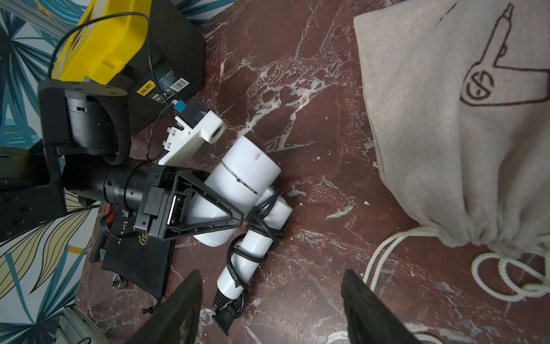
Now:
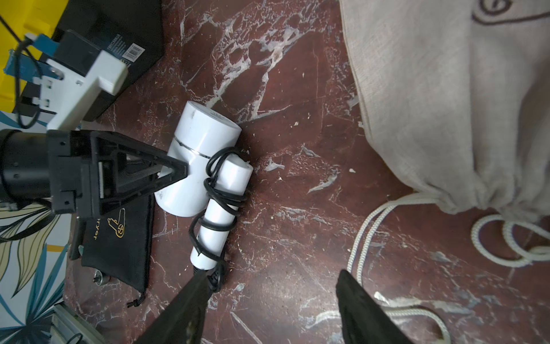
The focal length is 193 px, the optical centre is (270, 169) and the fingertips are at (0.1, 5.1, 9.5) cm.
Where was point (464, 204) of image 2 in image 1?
[460, 238]
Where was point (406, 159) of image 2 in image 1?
[413, 198]
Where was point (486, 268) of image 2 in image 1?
[485, 301]
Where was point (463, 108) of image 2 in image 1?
[455, 165]
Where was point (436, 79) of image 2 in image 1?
[435, 142]
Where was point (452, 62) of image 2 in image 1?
[446, 131]
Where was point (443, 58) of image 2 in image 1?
[440, 127]
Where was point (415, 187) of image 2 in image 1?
[421, 222]
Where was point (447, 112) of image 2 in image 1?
[443, 166]
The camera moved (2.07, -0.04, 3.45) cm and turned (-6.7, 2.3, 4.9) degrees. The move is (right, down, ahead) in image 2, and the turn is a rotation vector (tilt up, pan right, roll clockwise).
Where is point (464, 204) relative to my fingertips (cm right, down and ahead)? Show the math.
In image 1: (460, 238)
Lens distortion: small
Without the rotation = (460, 238) rotated by (6.7, -2.3, -4.9) degrees = (444, 197)
Shift in x = 444 − 464 = -20 px
Pixels from centre = 444 − 270 = 174 px
Depth = (focal length × move right − pixels from centre × move ahead) / shift = (193 × 2.07 − 174 × 3.45) / (-20) = (399.51 − 600.3) / (-20) = -200.79 / (-20) = 10.0 cm
Right of the camera = (x − centre x) × depth / focal length = (464 − 270) × 10.0 / 193 = 10.1 cm
Down from the camera = (y − centre y) × depth / focal length = (204 − 169) × 10.0 / 193 = 1.8 cm
From the fingertips = (right, down, depth) − fingertips = (10.1, 1.8, 10.0) − (0.1, 5.1, 9.5) = (10.0, -3.3, 0.5) cm
If I closed now, would that point be between the fingertips? no
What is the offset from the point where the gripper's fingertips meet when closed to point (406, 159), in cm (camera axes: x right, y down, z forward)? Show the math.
In image 1: (413, 198)
Lens distortion: small
Without the rotation = (413, 198) rotated by (6.7, -2.3, -4.9) degrees = (401, 163)
Shift in x = 401 − 406 = -5 px, too small to triangulate
Estimated depth ≈ 11.0 cm
Right of the camera = (x − centre x) × depth / focal length = (406 − 270) × 11.0 / 193 = 7.8 cm
Down from the camera = (y − centre y) × depth / focal length = (159 − 169) × 11.0 / 193 = -0.6 cm
From the fingertips = (right, down, depth) − fingertips = (7.8, -0.6, 11.0) − (0.1, 5.1, 9.5) = (7.7, -5.7, 1.5) cm
If I closed now, would that point be between the fingertips? no
